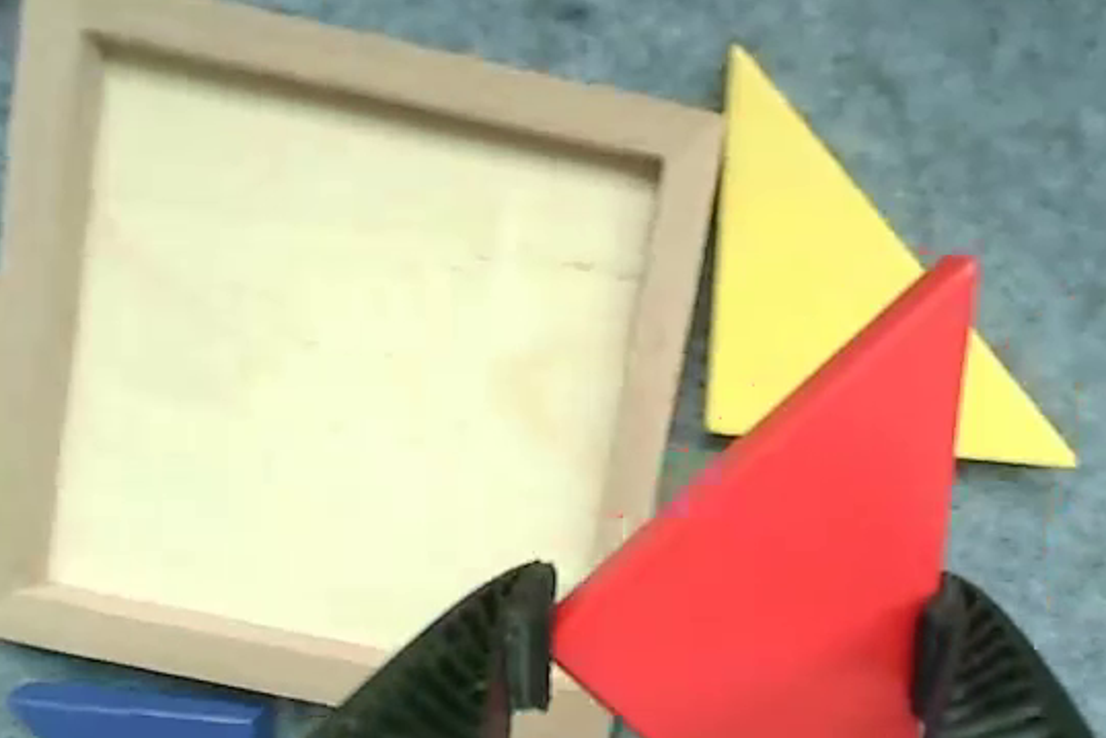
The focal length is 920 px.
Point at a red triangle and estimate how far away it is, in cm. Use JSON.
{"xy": [800, 607], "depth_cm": 11.7}
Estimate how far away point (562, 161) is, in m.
0.17
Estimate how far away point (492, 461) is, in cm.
17.5
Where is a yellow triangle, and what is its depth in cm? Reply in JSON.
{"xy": [790, 297], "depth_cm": 16.7}
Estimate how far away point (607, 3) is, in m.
0.17
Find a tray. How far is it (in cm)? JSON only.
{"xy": [677, 319], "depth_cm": 16.7}
